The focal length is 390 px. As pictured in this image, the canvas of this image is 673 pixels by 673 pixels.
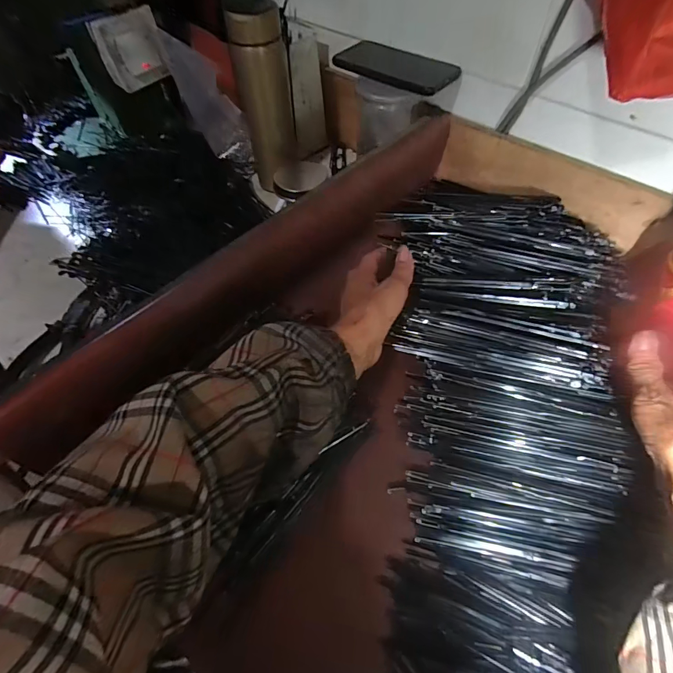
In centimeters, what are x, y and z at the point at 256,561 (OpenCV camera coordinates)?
(-6.6, 18.5, 32.0)

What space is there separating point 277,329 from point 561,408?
0.849ft

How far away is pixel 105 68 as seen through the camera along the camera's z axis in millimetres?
620

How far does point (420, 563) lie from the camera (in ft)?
1.042

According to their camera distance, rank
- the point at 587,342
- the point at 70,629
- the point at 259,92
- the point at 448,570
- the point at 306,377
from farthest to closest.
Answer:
1. the point at 259,92
2. the point at 587,342
3. the point at 448,570
4. the point at 306,377
5. the point at 70,629

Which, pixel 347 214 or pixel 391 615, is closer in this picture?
pixel 391 615

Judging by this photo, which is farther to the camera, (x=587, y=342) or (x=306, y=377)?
(x=587, y=342)

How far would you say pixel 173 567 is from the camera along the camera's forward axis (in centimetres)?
19.8

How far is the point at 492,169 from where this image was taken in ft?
1.744

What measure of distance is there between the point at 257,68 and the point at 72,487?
514 mm

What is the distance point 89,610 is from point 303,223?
1.173 ft

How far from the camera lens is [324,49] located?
2.019ft

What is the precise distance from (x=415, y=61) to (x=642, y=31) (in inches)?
13.53

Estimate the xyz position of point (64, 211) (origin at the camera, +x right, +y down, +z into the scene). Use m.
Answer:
(-0.428, -0.196, 0.612)

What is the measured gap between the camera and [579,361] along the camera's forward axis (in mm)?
356

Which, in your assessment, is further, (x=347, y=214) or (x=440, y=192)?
(x=440, y=192)

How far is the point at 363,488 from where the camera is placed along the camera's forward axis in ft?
1.155

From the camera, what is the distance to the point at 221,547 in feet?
0.885

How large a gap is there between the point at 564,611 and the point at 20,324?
632 mm

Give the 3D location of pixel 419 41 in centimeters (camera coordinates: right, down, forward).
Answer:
(12.5, -44.5, 58.8)

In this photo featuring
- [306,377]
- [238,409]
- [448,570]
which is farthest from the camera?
[448,570]

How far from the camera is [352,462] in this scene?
36.4 cm

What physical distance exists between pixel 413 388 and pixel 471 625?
0.200 metres
